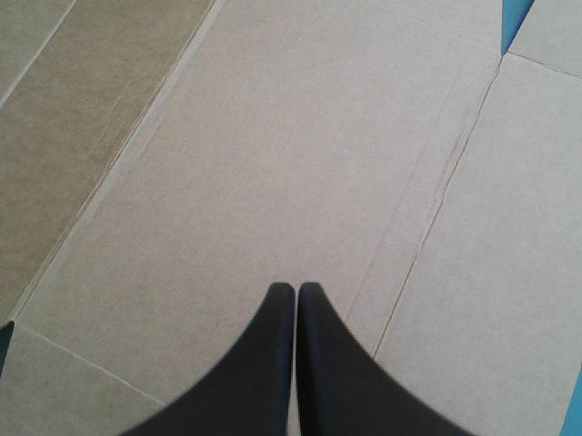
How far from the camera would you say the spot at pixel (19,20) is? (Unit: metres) Close to 0.310 metres.
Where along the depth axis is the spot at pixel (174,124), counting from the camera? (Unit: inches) Looks like 11.2 inches.
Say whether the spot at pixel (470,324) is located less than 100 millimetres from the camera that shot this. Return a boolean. false
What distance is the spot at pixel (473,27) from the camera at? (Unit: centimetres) Maybe 29.4 centimetres.
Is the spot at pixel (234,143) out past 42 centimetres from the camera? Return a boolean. false
